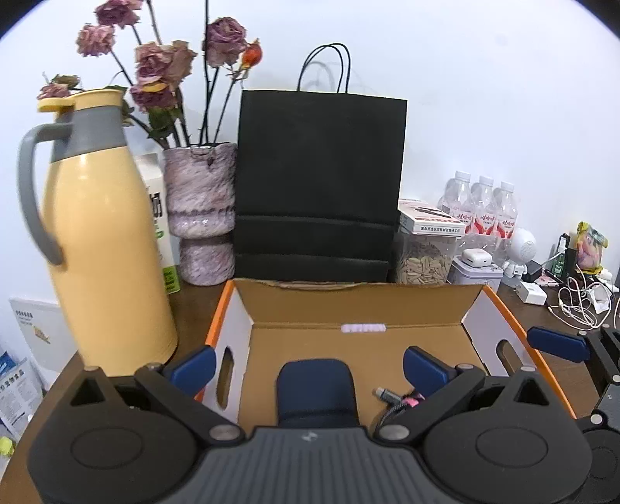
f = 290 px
Seen from the camera, the mottled vase at pixel (201,209) lies at a depth of 0.405 m.
The camera sees the yellow thermos jug at pixel (104,233) at a depth of 0.208 m.
As far as I can tell, the spot at (451,144) is 0.478 m from the camera.
The 3D distance between the spot at (430,230) and the mottled vase at pixel (201,209) comes to 0.343 m.
The distance between the camera and the spot at (140,339) comes out to 0.267 m.
Measured from the camera, the spot at (176,57) is 0.242 m away.
